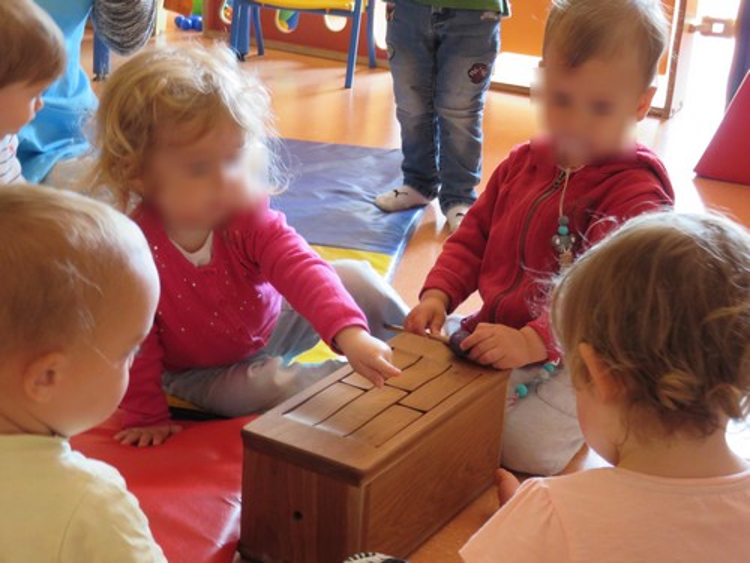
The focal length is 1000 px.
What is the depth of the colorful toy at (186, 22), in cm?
494.5
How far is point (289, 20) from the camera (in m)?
4.562
